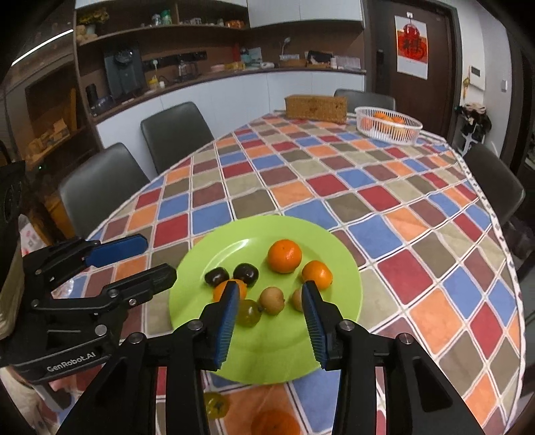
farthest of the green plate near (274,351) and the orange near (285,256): the orange
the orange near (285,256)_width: 0.04 metres
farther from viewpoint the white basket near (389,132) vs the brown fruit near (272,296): the white basket
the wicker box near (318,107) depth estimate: 0.70 metres
